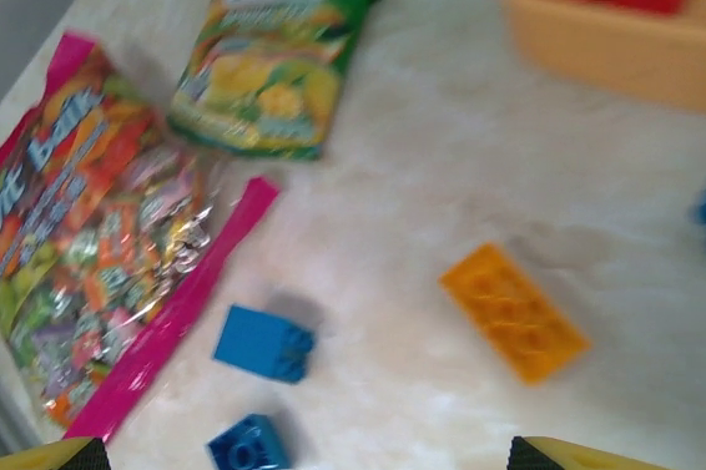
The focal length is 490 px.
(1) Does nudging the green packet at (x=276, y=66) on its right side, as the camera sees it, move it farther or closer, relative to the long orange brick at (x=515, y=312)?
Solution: farther
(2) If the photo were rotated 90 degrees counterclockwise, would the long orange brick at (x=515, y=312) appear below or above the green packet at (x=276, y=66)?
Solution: above
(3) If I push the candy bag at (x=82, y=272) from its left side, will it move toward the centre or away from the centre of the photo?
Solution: toward the centre
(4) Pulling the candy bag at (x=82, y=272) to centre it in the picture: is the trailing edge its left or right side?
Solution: left
